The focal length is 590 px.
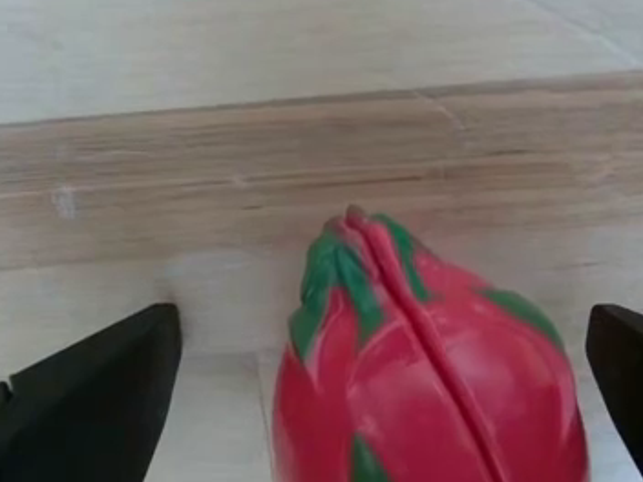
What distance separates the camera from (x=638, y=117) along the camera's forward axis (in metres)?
0.101

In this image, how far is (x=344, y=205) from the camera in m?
0.103

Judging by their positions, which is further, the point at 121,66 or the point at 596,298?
the point at 596,298

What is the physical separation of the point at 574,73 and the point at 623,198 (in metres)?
0.025

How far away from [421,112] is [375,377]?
4.7cm

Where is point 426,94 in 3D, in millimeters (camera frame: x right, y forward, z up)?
(17, 97, 24)

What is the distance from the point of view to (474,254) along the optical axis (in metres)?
0.108

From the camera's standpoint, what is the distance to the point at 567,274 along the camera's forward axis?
0.364ft

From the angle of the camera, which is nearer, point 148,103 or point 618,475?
point 148,103

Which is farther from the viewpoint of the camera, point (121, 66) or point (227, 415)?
point (227, 415)

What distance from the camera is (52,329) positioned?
0.356 ft

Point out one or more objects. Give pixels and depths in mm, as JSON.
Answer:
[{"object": "raised wooden strip", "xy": [293, 174], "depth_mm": 101}]

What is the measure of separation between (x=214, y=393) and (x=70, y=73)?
0.207 ft

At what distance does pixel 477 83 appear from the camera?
9.7 centimetres

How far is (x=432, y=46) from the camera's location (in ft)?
0.310

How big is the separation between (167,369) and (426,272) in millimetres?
51

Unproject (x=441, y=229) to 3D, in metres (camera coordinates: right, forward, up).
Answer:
(0.022, 0.106, 0.002)

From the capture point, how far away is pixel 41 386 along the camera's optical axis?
0.244 feet
